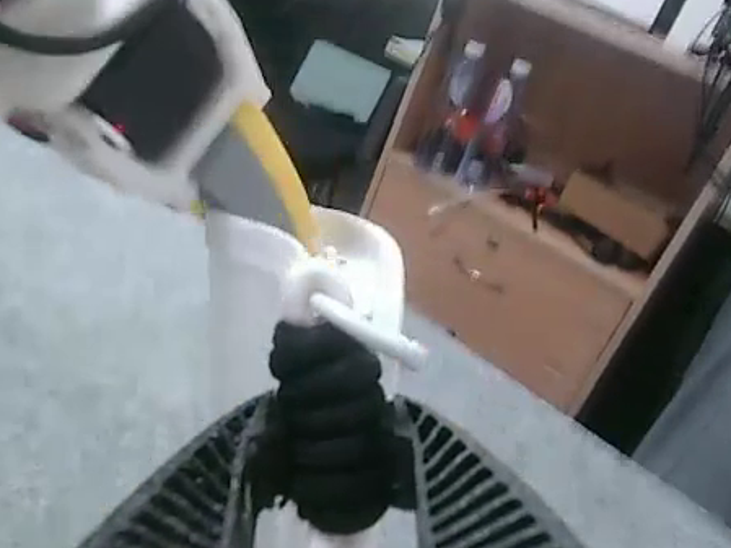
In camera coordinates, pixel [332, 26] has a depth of 1.9 meters.
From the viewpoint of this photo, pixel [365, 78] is 1.8 meters away.
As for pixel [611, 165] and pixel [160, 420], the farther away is pixel [611, 165].
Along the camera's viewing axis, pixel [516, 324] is 1.3 meters out.
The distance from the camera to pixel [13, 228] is 0.5 meters.
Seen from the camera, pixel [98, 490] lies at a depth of 0.3 meters.
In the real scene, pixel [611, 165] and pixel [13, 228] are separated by 1.1 meters, point to point.
